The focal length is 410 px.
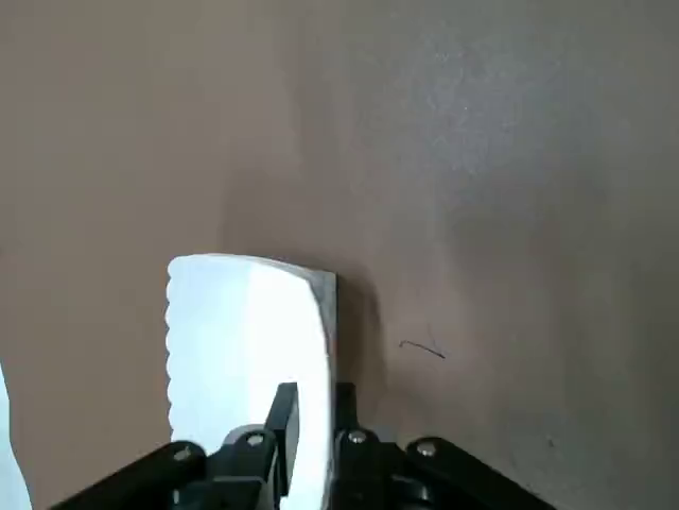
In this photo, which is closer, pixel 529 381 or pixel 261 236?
pixel 529 381

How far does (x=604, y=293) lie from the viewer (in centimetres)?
14.7

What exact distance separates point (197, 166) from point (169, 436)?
0.571ft

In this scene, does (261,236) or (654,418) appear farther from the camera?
(261,236)

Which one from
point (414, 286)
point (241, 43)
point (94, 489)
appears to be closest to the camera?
point (94, 489)

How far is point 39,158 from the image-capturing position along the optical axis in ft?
0.96

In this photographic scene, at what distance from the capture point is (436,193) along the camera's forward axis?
6.69 inches

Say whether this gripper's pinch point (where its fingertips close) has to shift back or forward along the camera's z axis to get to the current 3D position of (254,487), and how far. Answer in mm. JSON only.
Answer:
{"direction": "back", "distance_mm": 67}

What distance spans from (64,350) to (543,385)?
32.4 centimetres

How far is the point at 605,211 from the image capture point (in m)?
0.14

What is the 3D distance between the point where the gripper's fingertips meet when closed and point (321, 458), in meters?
0.03

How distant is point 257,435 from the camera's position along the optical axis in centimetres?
11.2

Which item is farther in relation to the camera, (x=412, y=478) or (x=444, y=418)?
(x=444, y=418)

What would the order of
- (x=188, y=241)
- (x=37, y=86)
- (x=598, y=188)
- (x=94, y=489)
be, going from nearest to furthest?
(x=94, y=489)
(x=598, y=188)
(x=188, y=241)
(x=37, y=86)

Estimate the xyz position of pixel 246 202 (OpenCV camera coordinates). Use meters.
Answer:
(-0.049, -0.028, 0.214)

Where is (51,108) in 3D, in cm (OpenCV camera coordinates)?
(-19.8, -10.1, 27.9)

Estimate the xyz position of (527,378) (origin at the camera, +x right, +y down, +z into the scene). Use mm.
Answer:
(74, 48, 163)

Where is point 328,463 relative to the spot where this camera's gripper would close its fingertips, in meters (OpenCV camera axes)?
(0.004, 0.027, 0.006)

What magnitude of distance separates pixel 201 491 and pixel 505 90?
15.9 cm

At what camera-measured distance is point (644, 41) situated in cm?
13.4

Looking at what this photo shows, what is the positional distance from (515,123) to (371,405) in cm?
13.7

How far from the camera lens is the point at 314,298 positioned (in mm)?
156

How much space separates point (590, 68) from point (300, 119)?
0.12 meters

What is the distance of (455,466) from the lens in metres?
0.10

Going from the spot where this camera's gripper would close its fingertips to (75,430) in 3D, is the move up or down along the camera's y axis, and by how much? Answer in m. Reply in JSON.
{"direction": "down", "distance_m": 0.079}

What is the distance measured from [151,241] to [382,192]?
0.500 ft

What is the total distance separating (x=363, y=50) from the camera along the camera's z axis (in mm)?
176
